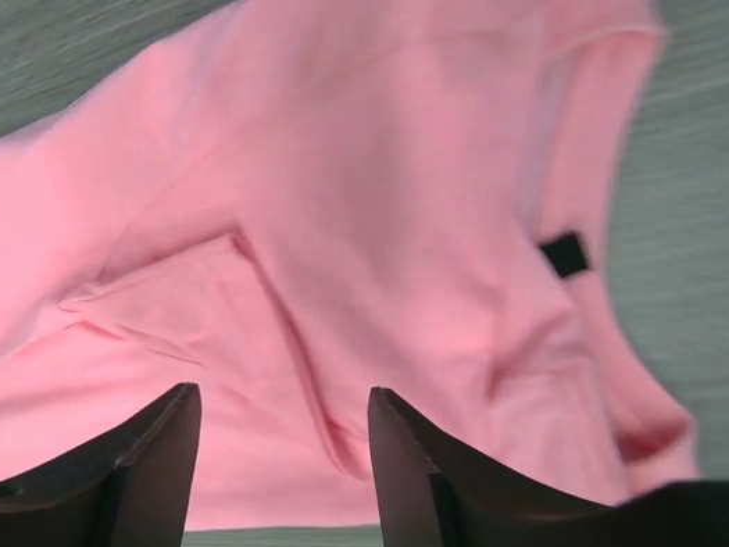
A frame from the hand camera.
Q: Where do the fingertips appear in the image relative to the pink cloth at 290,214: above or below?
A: below
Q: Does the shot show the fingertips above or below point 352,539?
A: above
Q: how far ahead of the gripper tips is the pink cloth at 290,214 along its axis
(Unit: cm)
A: 9.1 centimeters
